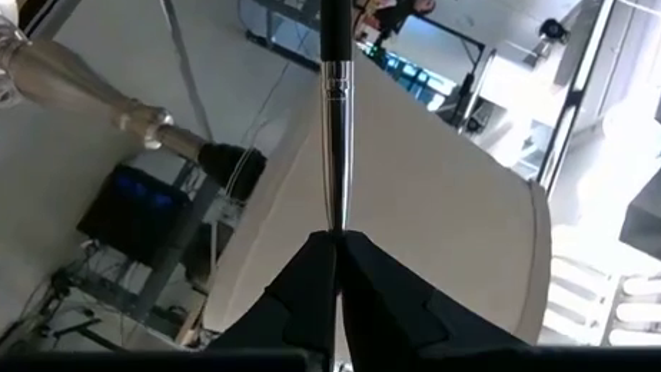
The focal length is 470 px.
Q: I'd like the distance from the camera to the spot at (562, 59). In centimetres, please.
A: ~446.7 cm.
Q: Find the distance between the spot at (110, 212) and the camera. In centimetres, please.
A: ~276.8 cm.
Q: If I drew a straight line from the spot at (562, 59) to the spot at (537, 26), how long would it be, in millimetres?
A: ~465 mm.
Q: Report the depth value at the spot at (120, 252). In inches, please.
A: ~108.6 in.
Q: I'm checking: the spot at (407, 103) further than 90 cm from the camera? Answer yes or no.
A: No.
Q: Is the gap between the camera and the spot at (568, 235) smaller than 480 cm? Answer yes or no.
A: Yes.
